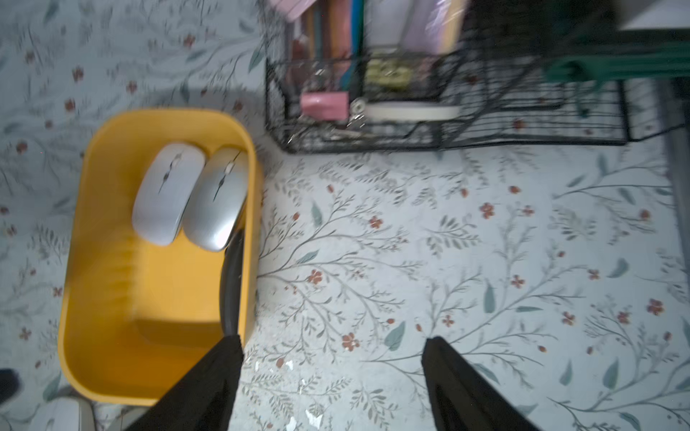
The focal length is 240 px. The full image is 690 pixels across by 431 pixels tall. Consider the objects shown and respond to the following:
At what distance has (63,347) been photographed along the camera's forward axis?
0.675 feet

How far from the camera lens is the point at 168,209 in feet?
0.860

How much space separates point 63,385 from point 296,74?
1.398 feet

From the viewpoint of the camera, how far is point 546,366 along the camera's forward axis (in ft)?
0.863

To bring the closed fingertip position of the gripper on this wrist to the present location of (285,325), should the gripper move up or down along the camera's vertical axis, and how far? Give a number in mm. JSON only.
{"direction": "down", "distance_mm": 71}

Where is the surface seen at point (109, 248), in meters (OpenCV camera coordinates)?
(-0.230, 0.036, 0.247)

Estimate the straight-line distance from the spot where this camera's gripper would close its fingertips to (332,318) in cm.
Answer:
19.0

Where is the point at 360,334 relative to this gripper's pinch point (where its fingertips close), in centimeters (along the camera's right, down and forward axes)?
(2.8, 7.9, 17.6)

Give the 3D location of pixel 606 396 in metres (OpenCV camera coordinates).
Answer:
(0.295, 0.188, 0.262)

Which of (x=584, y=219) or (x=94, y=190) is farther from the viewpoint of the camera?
(x=584, y=219)

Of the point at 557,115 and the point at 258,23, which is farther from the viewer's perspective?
the point at 258,23

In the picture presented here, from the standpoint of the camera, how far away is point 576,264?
0.272 meters

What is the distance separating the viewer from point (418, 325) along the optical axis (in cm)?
27.1

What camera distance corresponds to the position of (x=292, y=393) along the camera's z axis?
267 millimetres

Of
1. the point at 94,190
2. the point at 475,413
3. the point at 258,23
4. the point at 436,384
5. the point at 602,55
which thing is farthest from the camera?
the point at 258,23

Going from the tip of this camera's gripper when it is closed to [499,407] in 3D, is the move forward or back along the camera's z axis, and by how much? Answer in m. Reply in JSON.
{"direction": "back", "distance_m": 0.035}

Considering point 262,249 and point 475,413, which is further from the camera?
point 262,249

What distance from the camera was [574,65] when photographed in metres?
0.183

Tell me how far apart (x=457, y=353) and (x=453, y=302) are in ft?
0.722

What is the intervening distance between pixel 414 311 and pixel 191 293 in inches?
10.05

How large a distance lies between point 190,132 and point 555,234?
42.2 centimetres

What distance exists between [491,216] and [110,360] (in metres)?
0.420

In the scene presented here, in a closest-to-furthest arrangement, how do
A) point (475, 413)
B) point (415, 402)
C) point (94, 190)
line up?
point (475, 413) → point (94, 190) → point (415, 402)

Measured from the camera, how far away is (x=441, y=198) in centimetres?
28.4

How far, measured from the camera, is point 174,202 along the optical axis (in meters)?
0.263

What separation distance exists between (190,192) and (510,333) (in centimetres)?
38.2

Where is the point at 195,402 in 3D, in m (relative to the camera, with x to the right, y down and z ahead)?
(-0.038, 0.049, 0.066)
